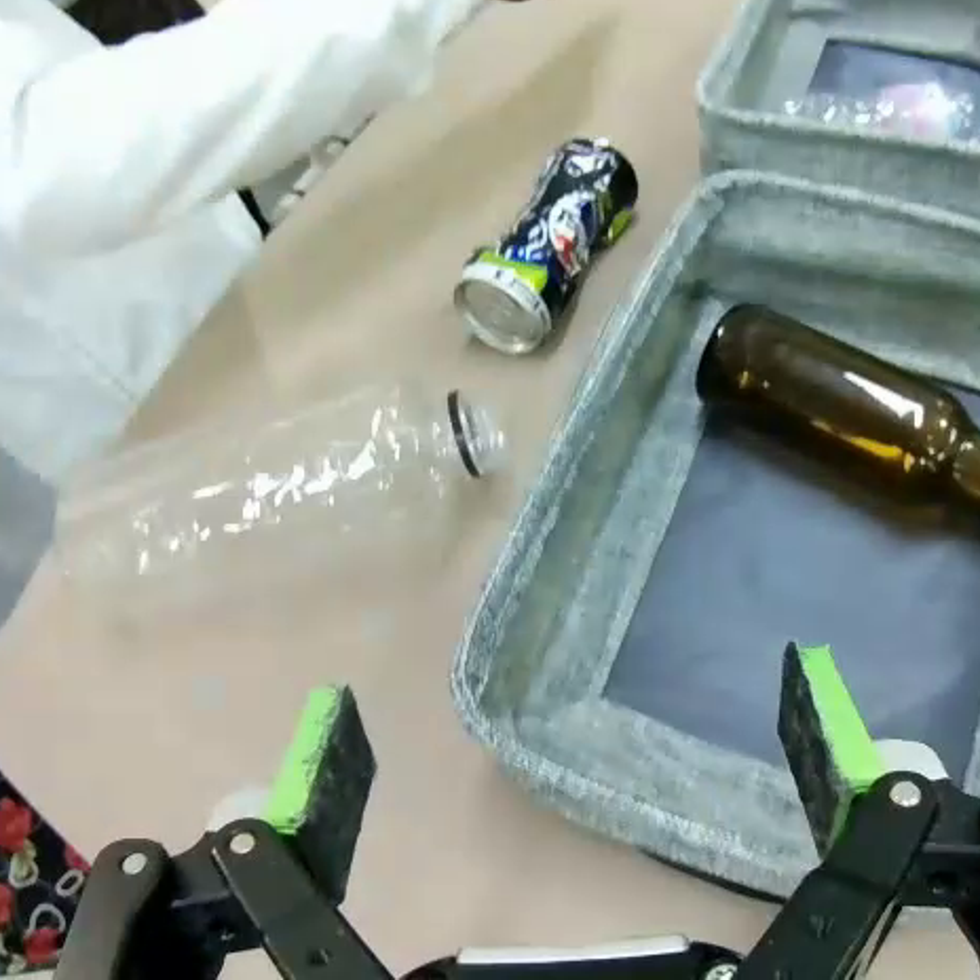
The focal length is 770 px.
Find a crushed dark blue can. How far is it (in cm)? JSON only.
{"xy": [550, 243], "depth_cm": 39.9}
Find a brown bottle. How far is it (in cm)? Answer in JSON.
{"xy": [890, 419], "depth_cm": 30.1}
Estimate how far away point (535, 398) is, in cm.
40.4
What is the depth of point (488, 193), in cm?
50.4
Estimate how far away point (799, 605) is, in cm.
31.1
